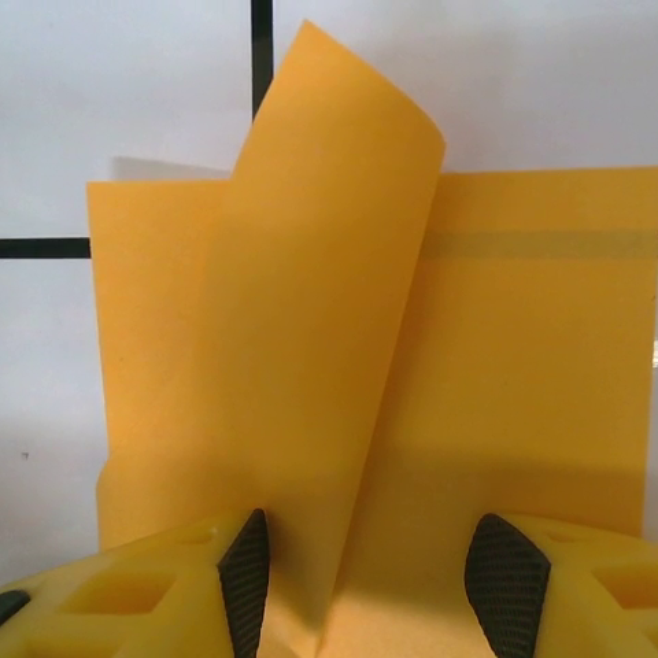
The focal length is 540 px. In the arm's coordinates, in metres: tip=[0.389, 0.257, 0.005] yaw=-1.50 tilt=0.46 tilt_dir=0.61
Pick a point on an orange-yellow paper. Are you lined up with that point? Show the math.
Orange-yellow paper: at (517, 396)
Going straight down, the gripper lands at: (381, 534)
Offset right in the image ≈ 0.023 m
Offset up in the image ≈ 0.025 m
Image right, in the arm's axes = (cos(yaw), sin(yaw)) = (cos(-1.50), sin(-1.50)) = (0.071, -0.997)
Image up, in the arm's axes = (-sin(yaw), cos(yaw)) = (0.997, 0.071)
Move = offset right × image right + offset up × image up = 0.023 × (0.071, -0.997) + 0.025 × (0.997, 0.071) = (0.027, -0.021) m
Target = tip + move = (0.389, 0.257) + (0.027, -0.021) = (0.416, 0.236) m
Distance to move = √(0.027² + (-0.021)²) = 0.034 m
Lined up (within 0.02 m)? 0.034 ≥ 0.02, so no
